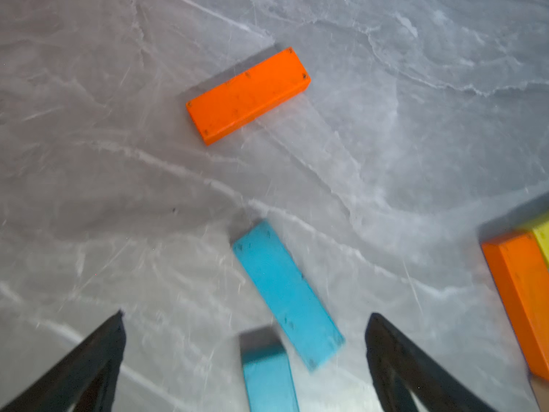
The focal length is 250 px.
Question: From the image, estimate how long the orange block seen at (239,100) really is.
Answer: 3.5 in.

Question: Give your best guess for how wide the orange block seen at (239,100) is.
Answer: 1.2 in.

